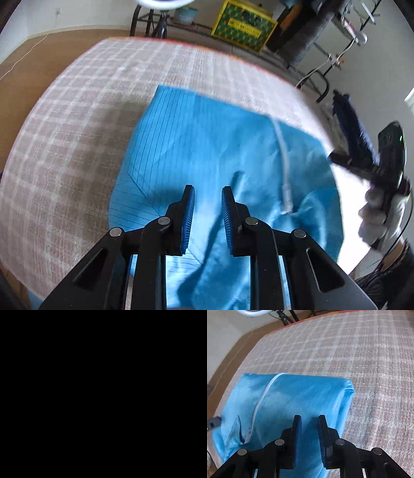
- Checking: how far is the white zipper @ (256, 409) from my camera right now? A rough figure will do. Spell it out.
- Nineteen centimetres.
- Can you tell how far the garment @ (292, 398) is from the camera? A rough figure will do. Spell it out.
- Seventeen centimetres.
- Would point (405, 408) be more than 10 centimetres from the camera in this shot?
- Yep.
